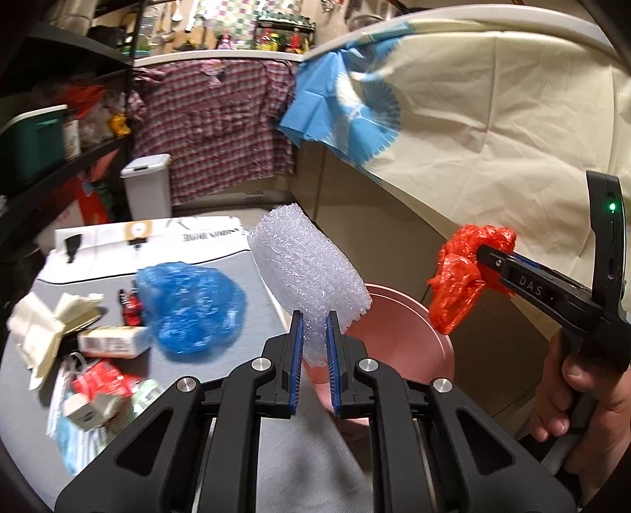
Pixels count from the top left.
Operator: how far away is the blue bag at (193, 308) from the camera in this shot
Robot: Close to 21.9cm.
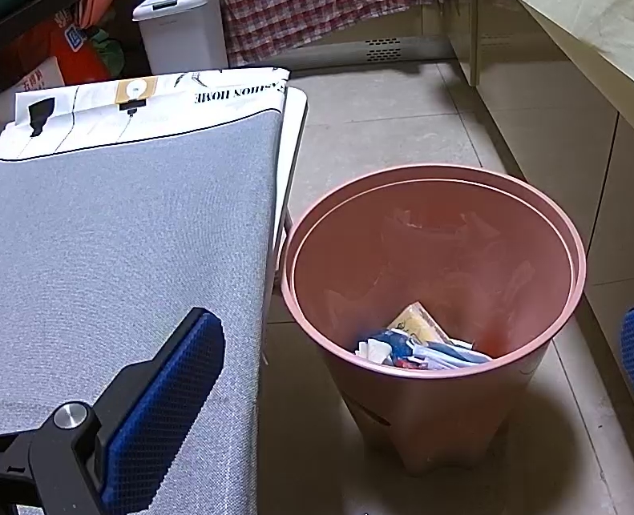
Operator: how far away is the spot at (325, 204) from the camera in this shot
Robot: Close to 46.3cm.
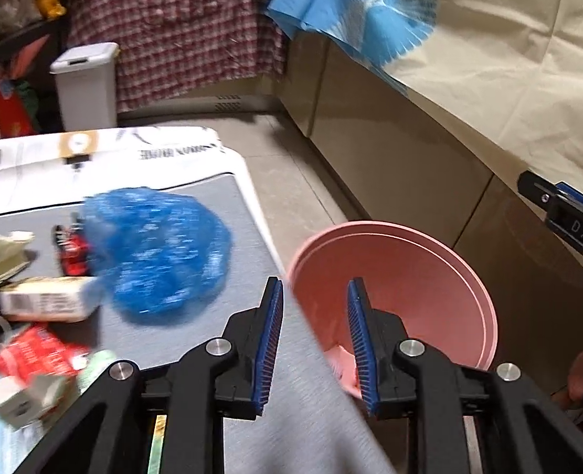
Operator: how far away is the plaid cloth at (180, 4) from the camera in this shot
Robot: Close to 82.5cm.
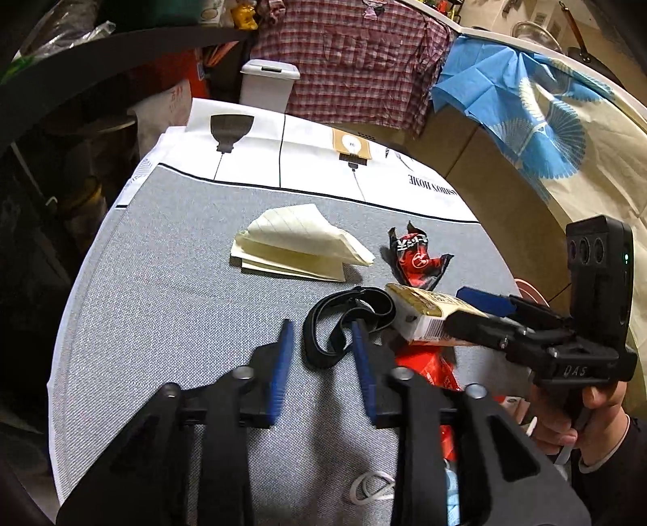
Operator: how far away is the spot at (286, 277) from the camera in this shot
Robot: Close to 17.9cm.
